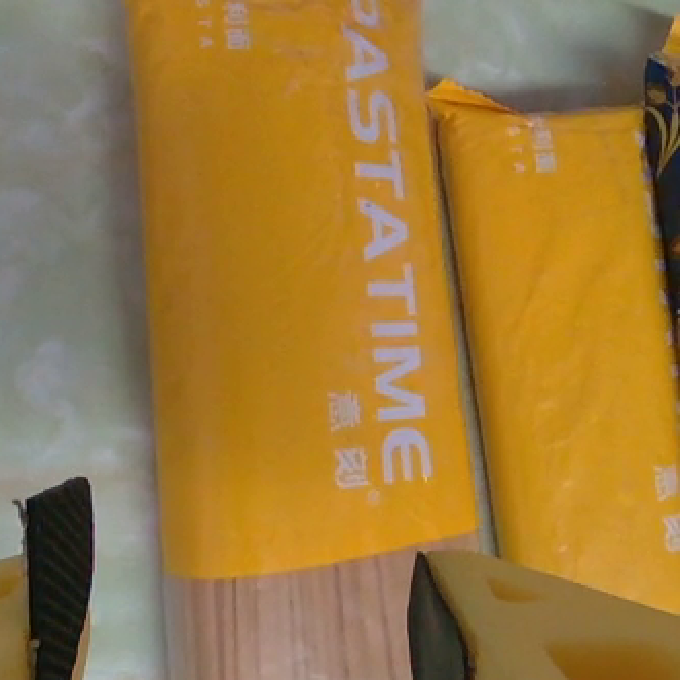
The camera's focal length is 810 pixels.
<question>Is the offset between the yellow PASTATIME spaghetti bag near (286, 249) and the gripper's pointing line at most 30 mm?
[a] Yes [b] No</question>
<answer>a</answer>
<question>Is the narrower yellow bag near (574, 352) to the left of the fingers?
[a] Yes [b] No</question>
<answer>b</answer>
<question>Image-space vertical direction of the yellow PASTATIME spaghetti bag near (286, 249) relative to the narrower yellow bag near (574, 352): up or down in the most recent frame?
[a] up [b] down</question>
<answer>a</answer>
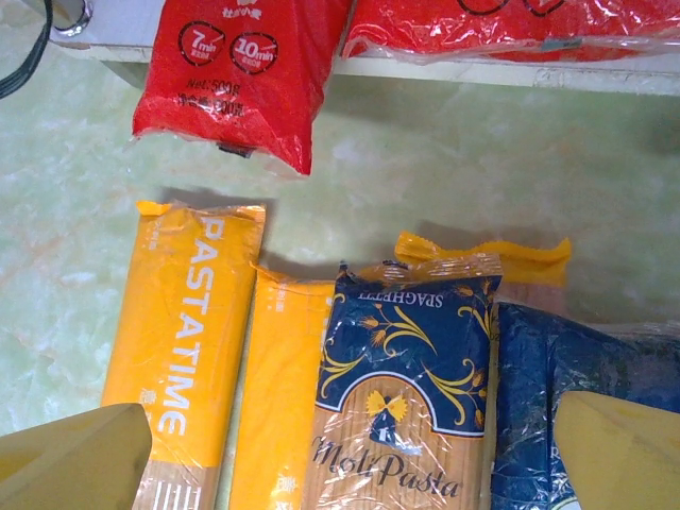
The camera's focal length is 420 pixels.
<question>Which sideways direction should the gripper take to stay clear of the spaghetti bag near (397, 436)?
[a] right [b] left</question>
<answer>b</answer>
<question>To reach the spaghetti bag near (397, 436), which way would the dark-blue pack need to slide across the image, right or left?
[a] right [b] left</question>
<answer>b</answer>
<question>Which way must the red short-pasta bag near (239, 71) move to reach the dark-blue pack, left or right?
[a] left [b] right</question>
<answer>b</answer>
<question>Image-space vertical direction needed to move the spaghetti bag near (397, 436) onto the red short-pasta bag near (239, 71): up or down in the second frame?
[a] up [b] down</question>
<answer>a</answer>
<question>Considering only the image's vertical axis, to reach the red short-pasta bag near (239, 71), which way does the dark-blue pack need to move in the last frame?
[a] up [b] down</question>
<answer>a</answer>
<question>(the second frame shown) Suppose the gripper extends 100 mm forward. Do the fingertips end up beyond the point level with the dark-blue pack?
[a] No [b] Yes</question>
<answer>b</answer>
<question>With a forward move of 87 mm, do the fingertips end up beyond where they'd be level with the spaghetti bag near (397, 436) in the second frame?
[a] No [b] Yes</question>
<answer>b</answer>
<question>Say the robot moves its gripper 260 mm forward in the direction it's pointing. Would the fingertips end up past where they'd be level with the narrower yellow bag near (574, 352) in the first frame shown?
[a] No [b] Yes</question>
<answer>b</answer>
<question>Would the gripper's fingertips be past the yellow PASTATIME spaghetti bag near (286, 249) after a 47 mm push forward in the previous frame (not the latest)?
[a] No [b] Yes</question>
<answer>a</answer>
